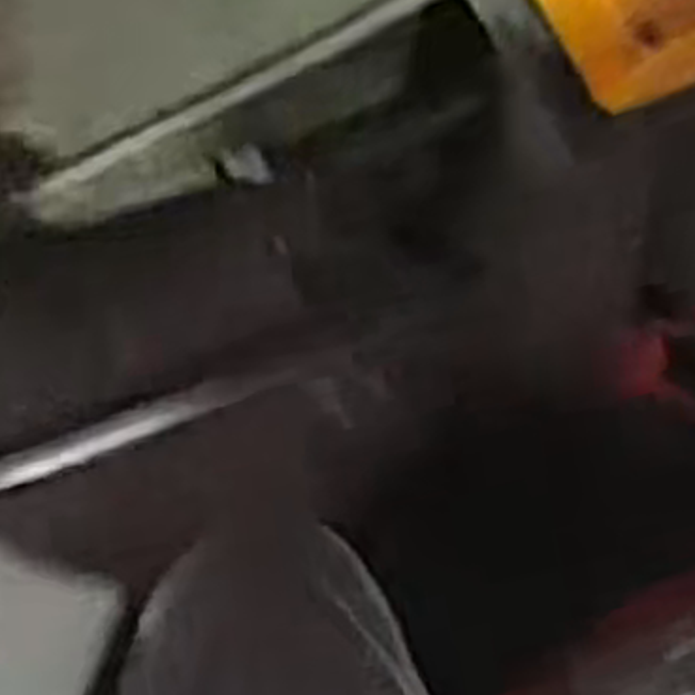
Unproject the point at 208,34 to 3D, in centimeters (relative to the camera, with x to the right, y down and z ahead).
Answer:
(-4.6, -10.3, 48.7)

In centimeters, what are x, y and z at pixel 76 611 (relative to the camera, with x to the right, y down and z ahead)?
(-20.3, 19.7, 106.4)

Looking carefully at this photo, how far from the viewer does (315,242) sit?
82.3cm

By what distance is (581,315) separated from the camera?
90.9 cm

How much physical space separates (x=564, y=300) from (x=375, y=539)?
1.076 ft

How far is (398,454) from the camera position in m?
1.124

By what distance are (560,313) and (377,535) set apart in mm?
317

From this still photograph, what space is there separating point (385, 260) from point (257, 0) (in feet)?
1.647

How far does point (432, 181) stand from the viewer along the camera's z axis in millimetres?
869

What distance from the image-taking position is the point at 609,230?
859mm

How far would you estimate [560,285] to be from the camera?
87.6cm

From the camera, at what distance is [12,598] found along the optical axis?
105.5cm

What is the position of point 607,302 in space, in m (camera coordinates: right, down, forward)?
(0.156, -0.026, 0.911)

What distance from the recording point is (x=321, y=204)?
0.792 metres

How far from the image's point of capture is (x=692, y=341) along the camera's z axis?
44.87 inches
